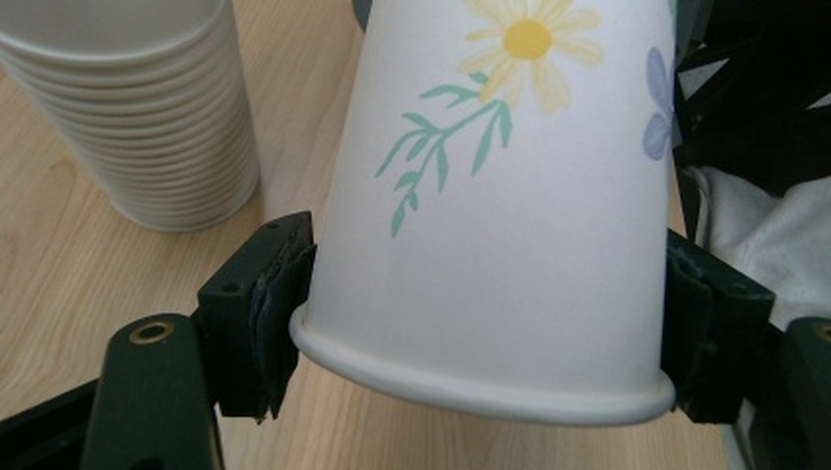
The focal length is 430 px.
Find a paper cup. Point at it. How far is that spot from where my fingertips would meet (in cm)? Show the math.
Where the fingertips would meet: at (453, 242), depth ~ 11.2 cm
Paper cup: at (483, 310), depth ~ 6.1 cm
Ahead = object depth - fingertip depth = 6.1 - 11.2 = -5.1 cm
Right of the fingertips ~ 0.0 cm
Down from the fingertips ~ 0.9 cm
Distance = sqrt(ahead**2 + right**2 + down**2) = sqrt((-5.1)**2 + 0.0**2 + 0.9**2) = 5.2 cm
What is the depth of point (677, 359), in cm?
7.9
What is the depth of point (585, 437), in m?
0.198
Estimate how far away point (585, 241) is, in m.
0.063
